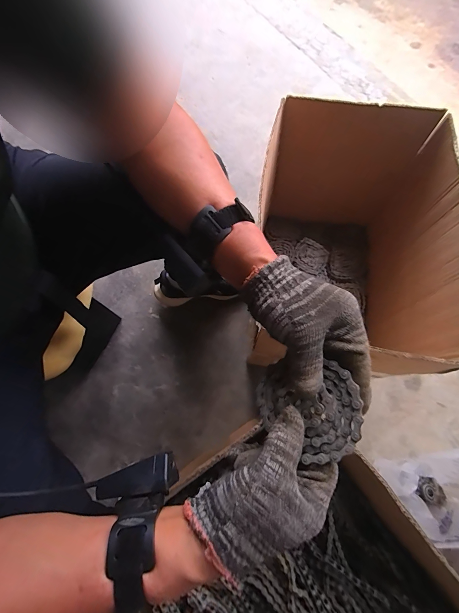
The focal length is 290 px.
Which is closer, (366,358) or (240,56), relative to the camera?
(366,358)

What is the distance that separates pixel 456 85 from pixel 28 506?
1.985m

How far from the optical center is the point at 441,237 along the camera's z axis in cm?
50.6

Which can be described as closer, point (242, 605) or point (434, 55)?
point (242, 605)

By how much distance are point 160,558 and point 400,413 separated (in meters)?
0.713

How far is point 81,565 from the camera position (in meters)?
0.218

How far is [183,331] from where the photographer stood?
82.4 cm

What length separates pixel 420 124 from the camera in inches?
21.19

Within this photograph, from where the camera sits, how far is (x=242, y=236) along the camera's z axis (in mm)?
280

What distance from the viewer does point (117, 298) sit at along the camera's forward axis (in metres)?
0.838

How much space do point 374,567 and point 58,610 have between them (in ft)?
1.413

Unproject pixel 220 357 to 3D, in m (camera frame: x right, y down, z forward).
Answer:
(-0.024, 0.140, 0.792)

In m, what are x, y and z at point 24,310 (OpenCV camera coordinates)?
(-0.274, 0.005, 0.386)

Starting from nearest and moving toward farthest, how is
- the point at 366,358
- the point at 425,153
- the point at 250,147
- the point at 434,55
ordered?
1. the point at 366,358
2. the point at 425,153
3. the point at 250,147
4. the point at 434,55

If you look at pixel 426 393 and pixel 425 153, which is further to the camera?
pixel 426 393

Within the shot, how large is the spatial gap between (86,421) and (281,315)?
0.696 metres

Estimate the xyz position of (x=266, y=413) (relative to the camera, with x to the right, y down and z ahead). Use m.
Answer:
(0.036, 0.103, 0.279)

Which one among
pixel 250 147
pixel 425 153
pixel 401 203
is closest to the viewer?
pixel 425 153

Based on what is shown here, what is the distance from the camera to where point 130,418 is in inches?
29.24

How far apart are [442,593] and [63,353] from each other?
67.8cm

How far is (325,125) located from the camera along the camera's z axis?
613 millimetres

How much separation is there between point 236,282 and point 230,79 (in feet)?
3.931

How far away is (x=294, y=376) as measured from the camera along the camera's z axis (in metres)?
0.256
